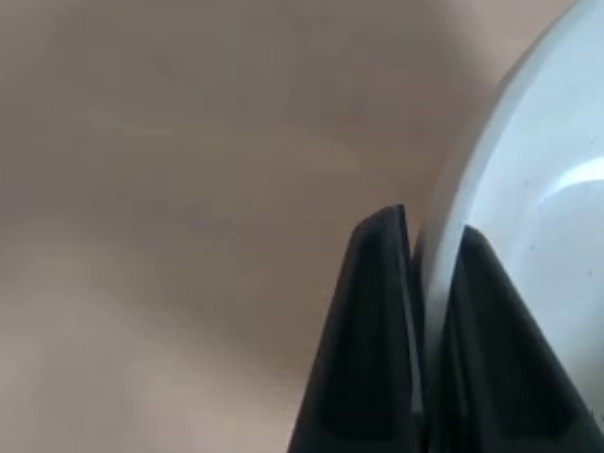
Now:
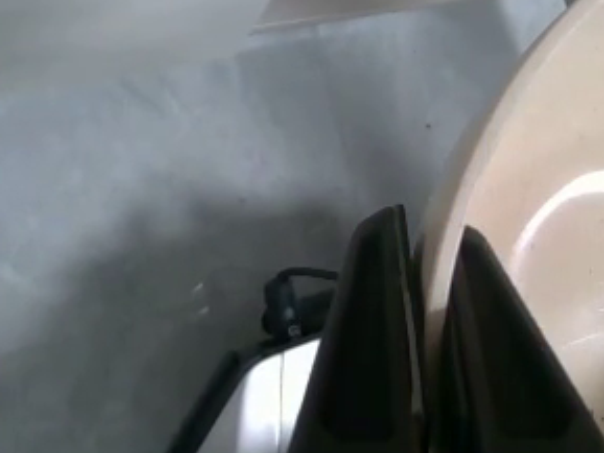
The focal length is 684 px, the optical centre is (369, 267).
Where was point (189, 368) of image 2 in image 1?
out of view
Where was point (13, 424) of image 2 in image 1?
out of view
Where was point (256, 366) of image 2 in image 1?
out of view
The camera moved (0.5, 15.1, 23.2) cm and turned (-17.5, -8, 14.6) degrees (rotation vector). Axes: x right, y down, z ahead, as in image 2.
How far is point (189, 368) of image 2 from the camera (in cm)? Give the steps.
Same point in image 1: out of view, so can't triangulate
Depth by eye ≈ 72.8 cm
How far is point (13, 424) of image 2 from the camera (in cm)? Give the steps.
Same point in image 1: out of view, so can't triangulate
Depth by eye ≈ 67.1 cm
